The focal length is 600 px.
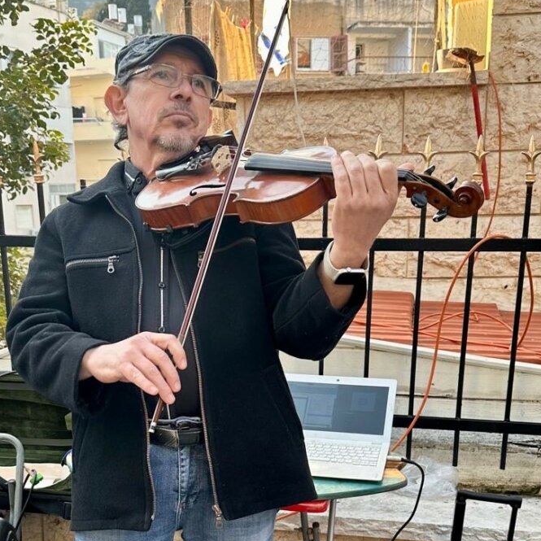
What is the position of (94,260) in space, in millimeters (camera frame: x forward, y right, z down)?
(1470, -439, -24)

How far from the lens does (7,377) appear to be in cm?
243

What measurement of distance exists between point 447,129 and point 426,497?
2909 millimetres

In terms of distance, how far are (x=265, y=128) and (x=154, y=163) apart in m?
3.14

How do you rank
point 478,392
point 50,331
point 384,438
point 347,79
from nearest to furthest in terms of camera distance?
1. point 50,331
2. point 384,438
3. point 478,392
4. point 347,79

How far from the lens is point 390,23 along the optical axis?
3018cm

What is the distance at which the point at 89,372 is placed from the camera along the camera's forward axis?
127 centimetres

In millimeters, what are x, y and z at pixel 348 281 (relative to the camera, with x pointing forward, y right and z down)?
(1277, 162, 24)

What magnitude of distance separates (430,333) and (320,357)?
6.68 feet

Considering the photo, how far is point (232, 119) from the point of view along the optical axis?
5.86m

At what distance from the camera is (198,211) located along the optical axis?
145cm

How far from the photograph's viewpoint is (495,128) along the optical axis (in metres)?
4.47

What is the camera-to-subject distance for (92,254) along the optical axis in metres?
1.47

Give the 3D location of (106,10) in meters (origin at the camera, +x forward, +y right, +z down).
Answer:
(41.86, -11.34, -17.86)

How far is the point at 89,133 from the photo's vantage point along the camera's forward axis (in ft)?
128

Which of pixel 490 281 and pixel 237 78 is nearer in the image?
pixel 490 281

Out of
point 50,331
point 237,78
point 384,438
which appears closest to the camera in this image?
point 50,331

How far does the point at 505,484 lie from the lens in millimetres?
2572

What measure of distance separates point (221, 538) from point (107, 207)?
0.91m

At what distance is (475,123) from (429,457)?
265 cm

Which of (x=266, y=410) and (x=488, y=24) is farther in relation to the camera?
(x=488, y=24)

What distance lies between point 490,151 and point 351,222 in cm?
335
